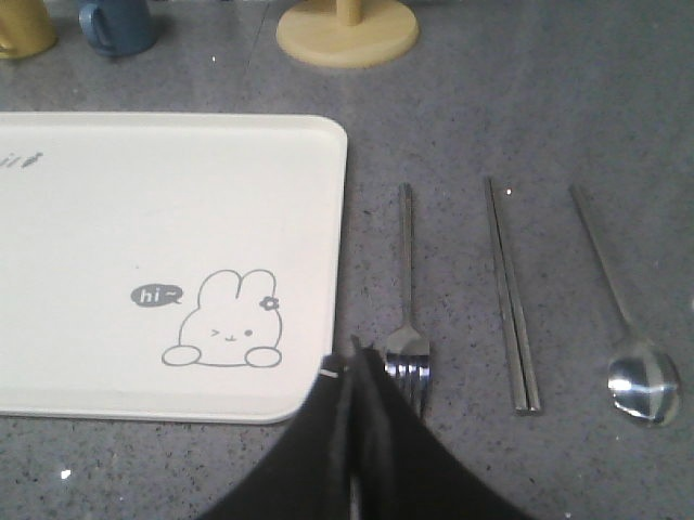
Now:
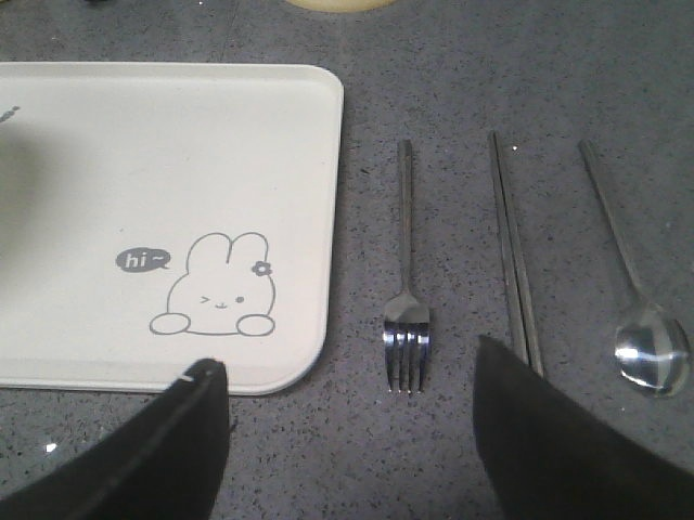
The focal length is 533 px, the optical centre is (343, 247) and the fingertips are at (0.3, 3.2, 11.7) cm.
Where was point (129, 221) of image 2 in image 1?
[144, 259]
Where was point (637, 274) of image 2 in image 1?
[627, 309]
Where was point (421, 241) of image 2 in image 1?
[421, 278]
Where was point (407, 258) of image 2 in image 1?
[408, 294]
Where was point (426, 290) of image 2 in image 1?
[427, 324]
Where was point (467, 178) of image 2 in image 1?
[465, 219]
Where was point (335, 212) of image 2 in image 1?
[340, 251]
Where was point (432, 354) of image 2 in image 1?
[432, 385]
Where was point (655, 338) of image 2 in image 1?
[647, 371]
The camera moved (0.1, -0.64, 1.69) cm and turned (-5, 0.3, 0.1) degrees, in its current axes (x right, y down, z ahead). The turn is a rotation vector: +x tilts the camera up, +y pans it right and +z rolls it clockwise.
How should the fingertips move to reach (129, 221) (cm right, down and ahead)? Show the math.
In image 1: (144, 259)
Lens distortion: small, but there's too little parallax to triangulate reliably
Depth by eye ≈ 33.3 cm
Right of the camera = (x - centre x) * depth / focal length = (129 - 343) * 33.3 / 533 = -13.4 cm
Down from the camera = (y - centre y) * depth / focal length = (221 - 247) * 33.3 / 533 = -1.6 cm
Offset = (right, down, depth) - fingertips = (-13.4, -1.6, 33.3) - (0.3, 3.2, 11.7) = (-13.7, -4.8, 21.6) cm
Would closing now pinch that exact spot? no
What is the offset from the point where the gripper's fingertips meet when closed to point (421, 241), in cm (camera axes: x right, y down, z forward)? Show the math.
In image 1: (421, 278)
Lens distortion: small
Without the rotation = (421, 278) rotated by (5, -0.3, -0.1) degrees = (418, 231)
Parallax in y = 231 - 241 = -10 px
Pixels from centre = 231 - 247 = -16 px
Depth = (focal length * move down - pixels from centre * move ahead) / parallax = (533 * (-0.64) - (-16) * 1.69) / (-10) = (-341.12 - (-27.04)) / (-10) = -314.08 / (-10) = 31.4 cm
Right of the camera = (x - centre x) * depth / focal length = (421 - 343) * 31.4 / 533 = 4.6 cm
Down from the camera = (y - centre y) * depth / focal length = (241 - 247) * 31.4 / 533 = -0.4 cm
Offset = (right, down, depth) - fingertips = (4.6, -0.4, 31.4) - (0.3, 3.2, 11.7) = (4.3, -3.6, 19.7) cm
Would closing now pinch that exact spot? no
